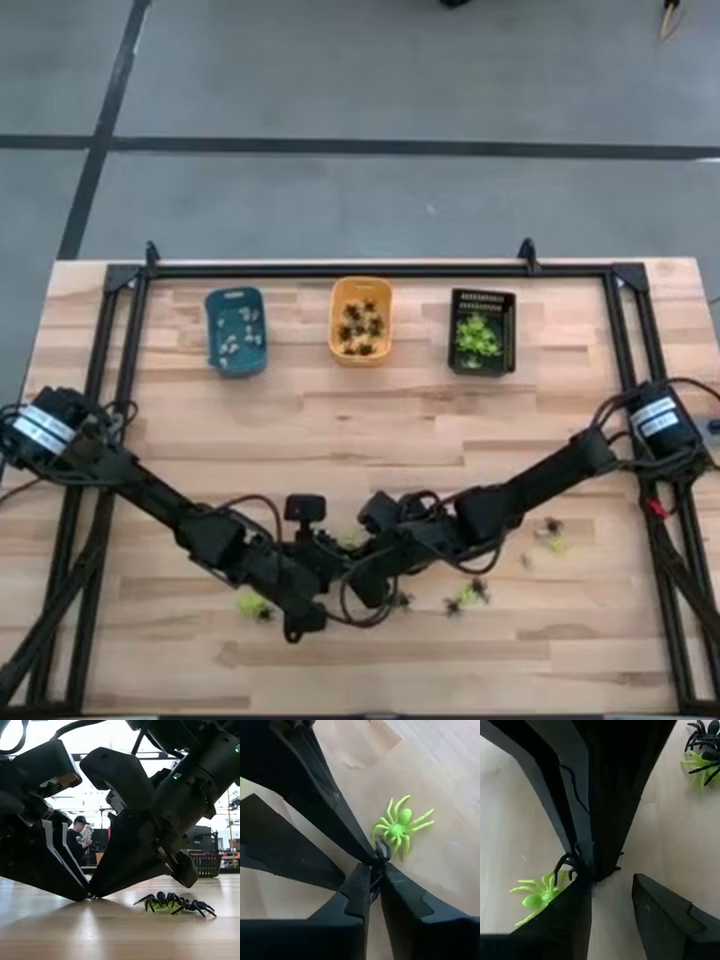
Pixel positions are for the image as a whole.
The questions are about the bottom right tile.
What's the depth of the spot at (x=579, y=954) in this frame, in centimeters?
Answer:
Roughly 6.6 centimeters from the viewpoint.
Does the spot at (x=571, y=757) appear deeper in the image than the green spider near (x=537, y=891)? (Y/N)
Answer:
N.
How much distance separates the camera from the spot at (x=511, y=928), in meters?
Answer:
Depth: 0.109 meters.
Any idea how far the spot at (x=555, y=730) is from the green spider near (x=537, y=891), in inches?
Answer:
About 2.9 inches apart.
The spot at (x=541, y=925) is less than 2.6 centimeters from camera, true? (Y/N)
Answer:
N.
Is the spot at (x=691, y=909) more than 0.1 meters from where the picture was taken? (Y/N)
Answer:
N.
